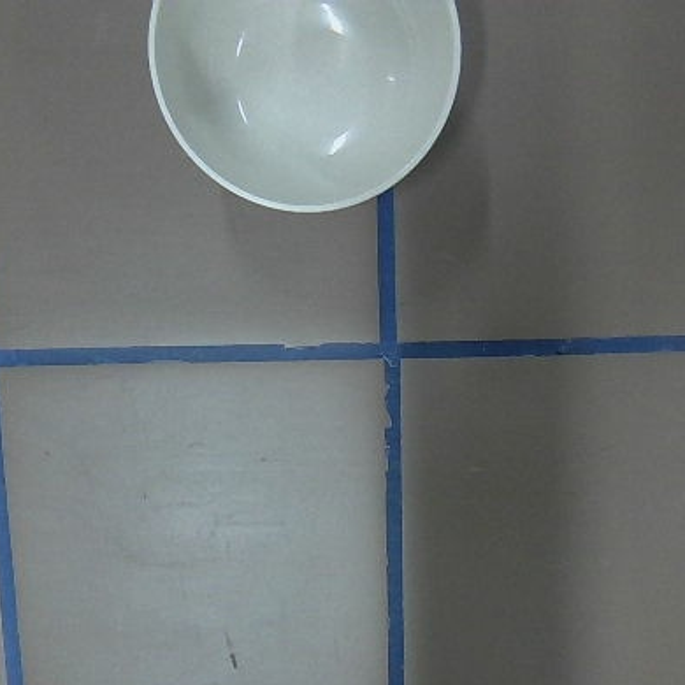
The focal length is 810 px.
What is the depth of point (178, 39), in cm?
41.3
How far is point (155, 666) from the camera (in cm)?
51.1
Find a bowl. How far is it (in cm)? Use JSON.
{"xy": [308, 104], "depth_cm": 46.1}
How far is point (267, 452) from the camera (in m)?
0.49
